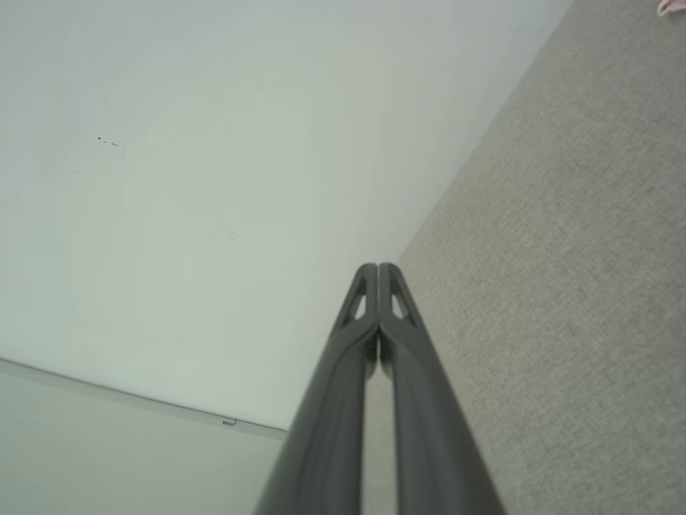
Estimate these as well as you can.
The 3D distance between the point at (681, 91) and the point at (167, 124) comes to sixty-seven centimetres.
In this image, the depth of the point at (670, 363) is roughly thirteen centimetres.
Straight-line distance, the point at (254, 423) to the point at (499, 381): one hundred five centimetres.
The picture puts the point at (681, 91) at a depth of sixteen centimetres.
The camera depth at the point at (167, 124) is sixty-one centimetres.
The point at (160, 341) has a depth from the camera of ninety-one centimetres.
The range from the camera to the point at (254, 423) is one hundred ten centimetres.
